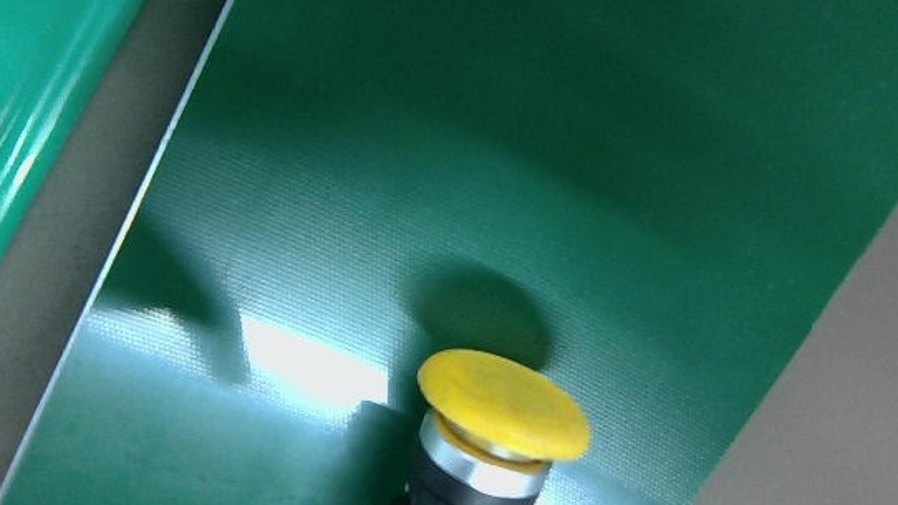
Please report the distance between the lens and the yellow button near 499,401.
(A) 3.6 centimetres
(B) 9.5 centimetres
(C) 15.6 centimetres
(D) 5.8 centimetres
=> (C)
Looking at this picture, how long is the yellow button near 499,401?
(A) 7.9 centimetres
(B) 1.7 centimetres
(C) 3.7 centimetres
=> (C)
